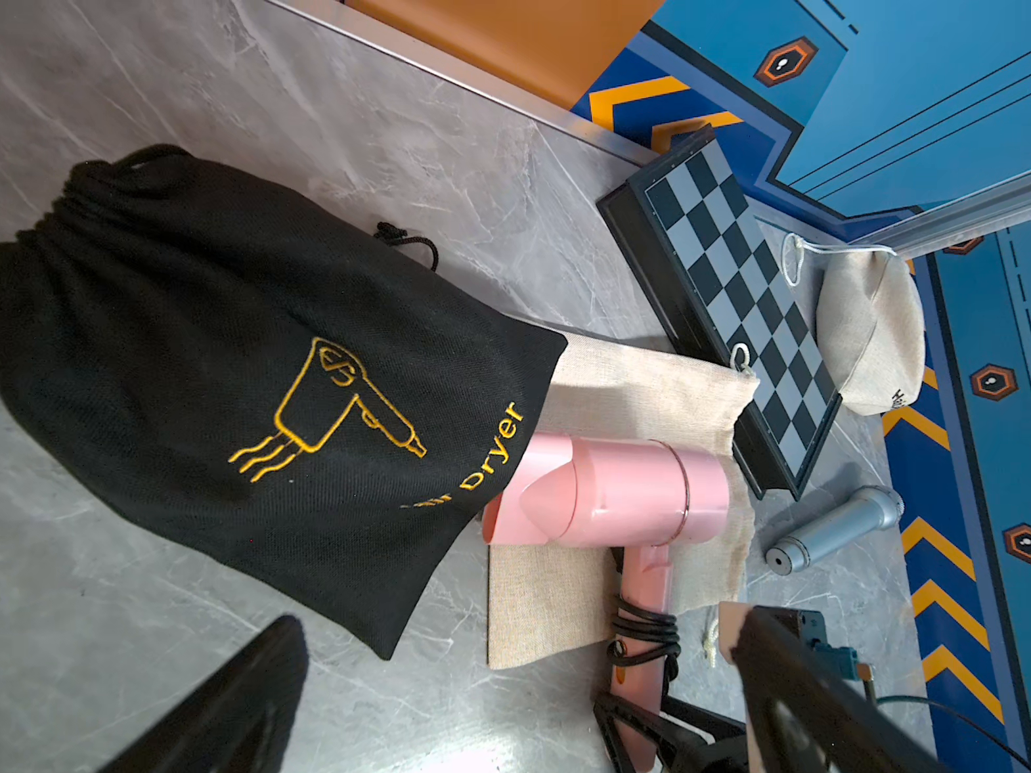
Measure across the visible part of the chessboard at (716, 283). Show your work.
True size: about 31.5 cm
Edges: (652, 163), (813, 462)
Size in the image = sqrt((813 - 652)^2 + (462 - 163)^2) = 340 px
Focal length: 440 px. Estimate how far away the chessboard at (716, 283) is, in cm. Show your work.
Depth = focal length * true size / size in the image = 440 * 31.5 / 340 = 40.8 cm
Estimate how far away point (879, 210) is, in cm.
63.2
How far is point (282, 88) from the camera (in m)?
0.26
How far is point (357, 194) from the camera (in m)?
0.27
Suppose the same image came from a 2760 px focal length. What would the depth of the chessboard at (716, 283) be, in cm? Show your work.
Depth = focal length * true size / size in the image = 2760 * 31.5 / 340 = 255.7 cm
